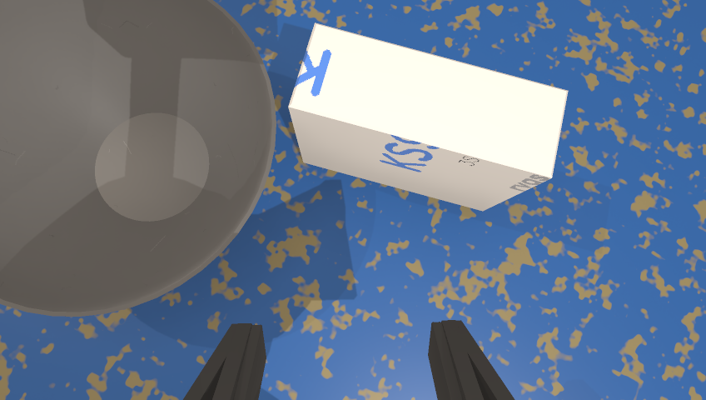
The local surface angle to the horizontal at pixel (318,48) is 0°.
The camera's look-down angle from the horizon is 79°.
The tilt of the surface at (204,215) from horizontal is 46°.
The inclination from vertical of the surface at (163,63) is 41°.
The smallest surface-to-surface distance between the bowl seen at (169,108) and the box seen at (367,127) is 5 mm.
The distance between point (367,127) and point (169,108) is 100 mm.
